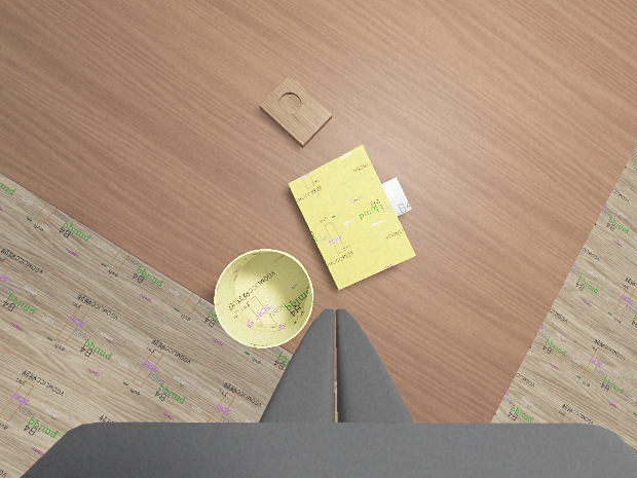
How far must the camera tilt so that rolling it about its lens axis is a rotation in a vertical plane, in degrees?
86

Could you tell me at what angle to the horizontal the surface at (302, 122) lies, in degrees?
0

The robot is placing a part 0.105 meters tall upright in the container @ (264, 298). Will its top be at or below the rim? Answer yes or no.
no

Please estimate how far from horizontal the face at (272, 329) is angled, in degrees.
87

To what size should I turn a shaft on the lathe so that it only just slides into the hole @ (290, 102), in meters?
0.027

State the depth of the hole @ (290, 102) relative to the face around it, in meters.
0.005

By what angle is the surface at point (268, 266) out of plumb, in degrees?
90

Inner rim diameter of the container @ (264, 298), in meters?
0.090

